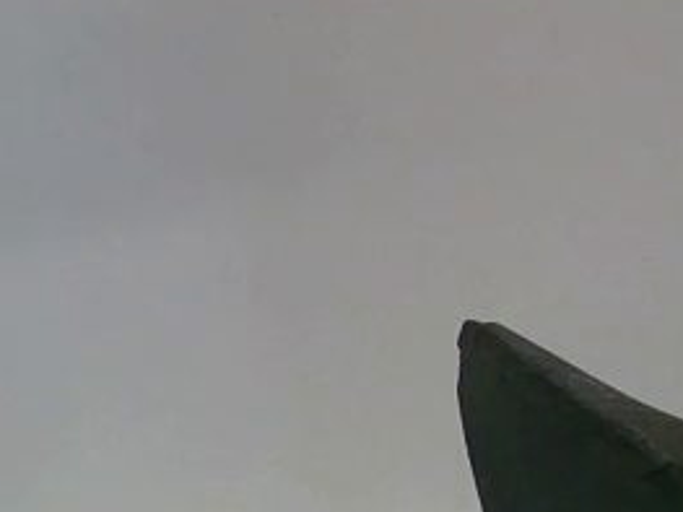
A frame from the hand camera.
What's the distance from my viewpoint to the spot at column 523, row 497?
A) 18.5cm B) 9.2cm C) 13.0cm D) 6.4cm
C) 13.0cm
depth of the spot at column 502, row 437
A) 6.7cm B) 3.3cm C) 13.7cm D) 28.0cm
C) 13.7cm
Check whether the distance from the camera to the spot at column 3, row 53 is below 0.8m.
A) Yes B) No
A) Yes
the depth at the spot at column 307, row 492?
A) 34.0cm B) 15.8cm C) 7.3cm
A) 34.0cm
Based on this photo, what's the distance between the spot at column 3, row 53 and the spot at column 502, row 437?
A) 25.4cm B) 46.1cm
A) 25.4cm
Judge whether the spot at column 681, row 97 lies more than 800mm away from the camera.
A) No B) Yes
A) No
